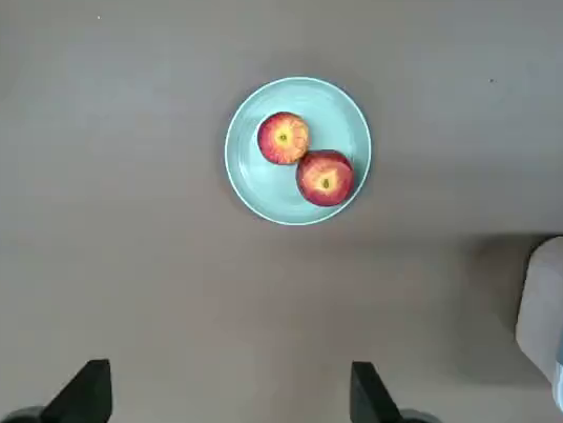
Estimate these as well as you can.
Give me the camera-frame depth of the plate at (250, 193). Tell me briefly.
Approximately 58.3 centimetres.
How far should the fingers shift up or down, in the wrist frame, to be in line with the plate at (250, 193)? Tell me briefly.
A correction of 5.6 centimetres up.
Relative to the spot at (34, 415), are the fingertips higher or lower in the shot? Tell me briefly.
The fingertips are higher in the shot.
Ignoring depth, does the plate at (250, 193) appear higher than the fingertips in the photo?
Yes.
